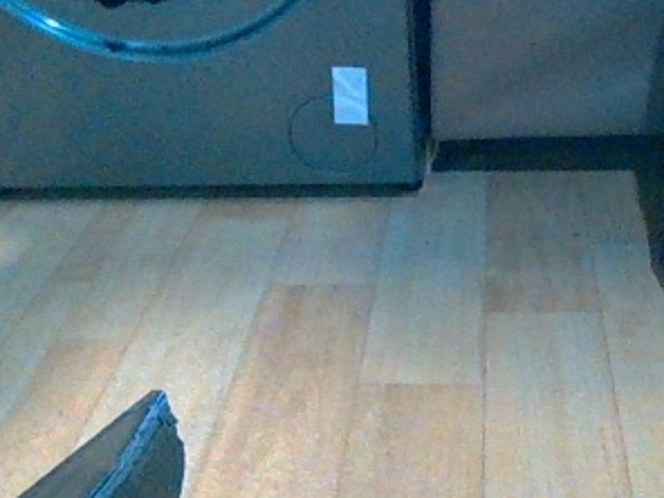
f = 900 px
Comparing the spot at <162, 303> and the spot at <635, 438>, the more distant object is the spot at <162, 303>.
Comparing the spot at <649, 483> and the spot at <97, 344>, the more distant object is the spot at <97, 344>.
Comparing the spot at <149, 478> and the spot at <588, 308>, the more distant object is the spot at <588, 308>.
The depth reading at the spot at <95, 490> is 9cm.
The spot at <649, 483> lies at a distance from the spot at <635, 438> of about 5cm.
